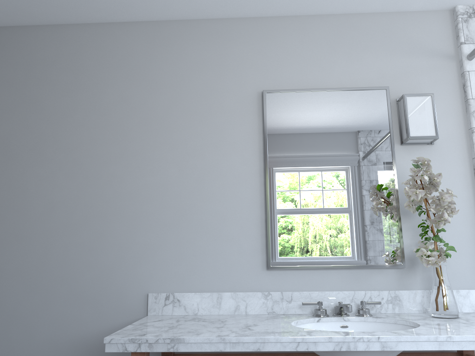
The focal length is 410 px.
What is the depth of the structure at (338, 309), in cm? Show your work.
Endpoints: (301, 303), (381, 303)
True span ≈ 38.3 cm
Span in pixels = 381 - 301 = 80 px
Depth = focal length × true span / span in pixels = 410 × 38.3 / 80 = 196.3 cm
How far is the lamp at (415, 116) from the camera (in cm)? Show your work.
Endpoints: (417, 93), (417, 144)
True span ≈ 27.2 cm
Span in pixels = 144 - 93 = 51 px
Depth = focal length × true span / span in pixels = 410 × 27.2 / 51 = 218.7 cm
